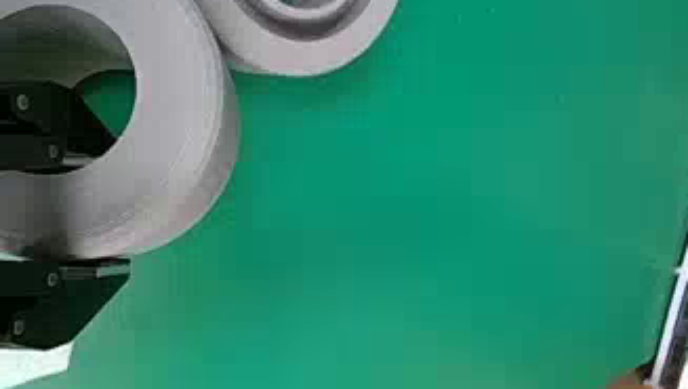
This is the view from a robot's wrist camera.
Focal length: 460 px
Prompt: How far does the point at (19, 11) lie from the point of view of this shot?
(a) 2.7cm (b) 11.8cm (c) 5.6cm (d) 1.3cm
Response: (b)

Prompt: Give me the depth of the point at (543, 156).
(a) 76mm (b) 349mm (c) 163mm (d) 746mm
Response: (b)

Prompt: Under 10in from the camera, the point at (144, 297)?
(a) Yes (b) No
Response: (a)

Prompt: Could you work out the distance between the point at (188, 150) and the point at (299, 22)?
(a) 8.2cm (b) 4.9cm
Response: (a)

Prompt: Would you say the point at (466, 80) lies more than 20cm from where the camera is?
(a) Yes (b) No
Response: (a)

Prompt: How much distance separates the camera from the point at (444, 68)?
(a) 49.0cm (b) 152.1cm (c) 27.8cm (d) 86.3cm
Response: (c)

